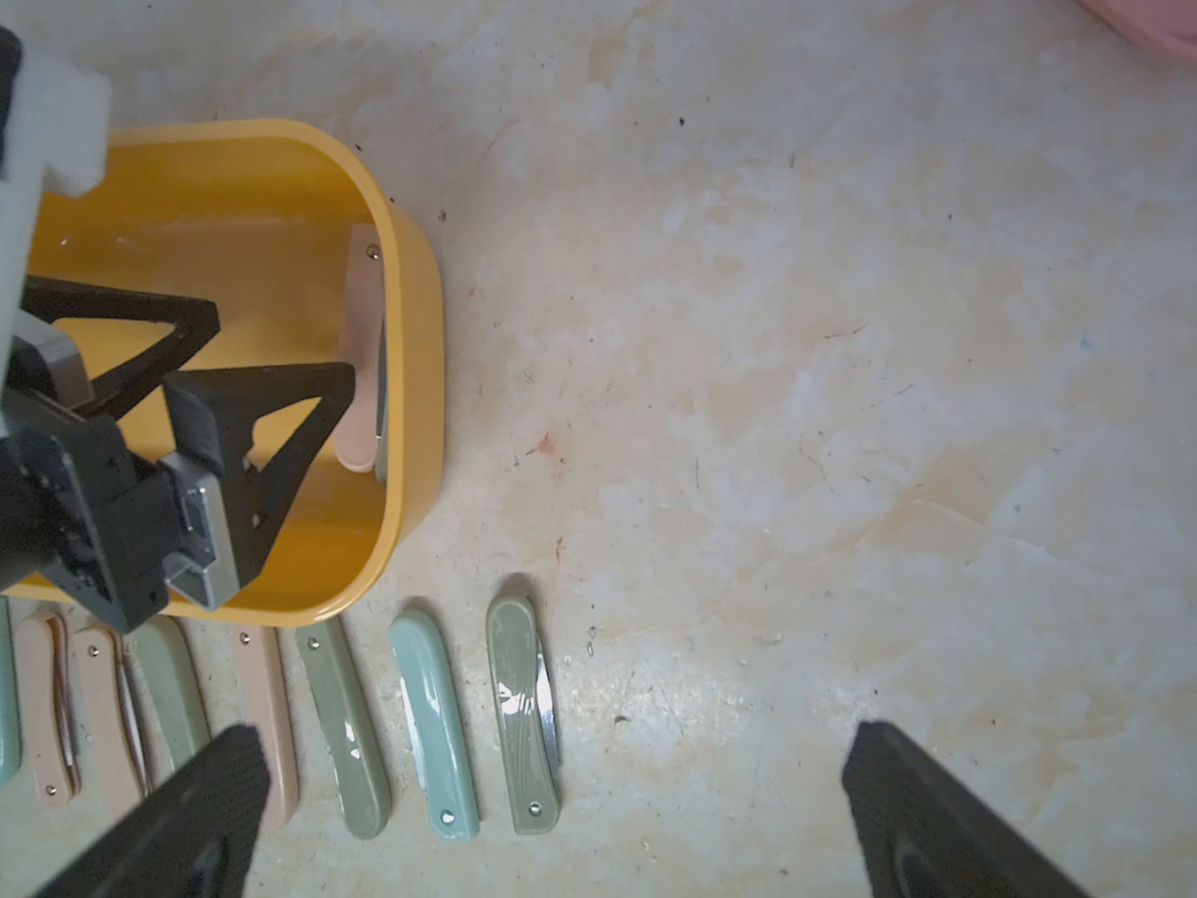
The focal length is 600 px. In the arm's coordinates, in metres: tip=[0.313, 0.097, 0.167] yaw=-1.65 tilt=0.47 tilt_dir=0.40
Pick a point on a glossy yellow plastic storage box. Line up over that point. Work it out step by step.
Glossy yellow plastic storage box: pixel (225, 210)
Spot straight below the gripper: (654, 498)
Offset right in the picture ≈ -0.192 m
Offset up in the picture ≈ 0.114 m
Picture right, in the arm's axes = (cos(yaw), sin(yaw)) = (cos(-1.65), sin(-1.65)) = (-0.079, -0.997)
Picture up, in the arm's axes = (-sin(yaw), cos(yaw)) = (0.997, -0.079)
Move = offset right × picture right + offset up × picture up = -0.192 × (-0.079, -0.997) + 0.114 × (0.997, -0.079) = (0.129, 0.182) m
Goal = tip + move = (0.313, 0.097) + (0.129, 0.182) = (0.442, 0.279) m
Distance to move = √(0.129² + 0.182²) = 0.223 m
Lined up already (within 0.02 m)? 0.223 ≥ 0.02, so no
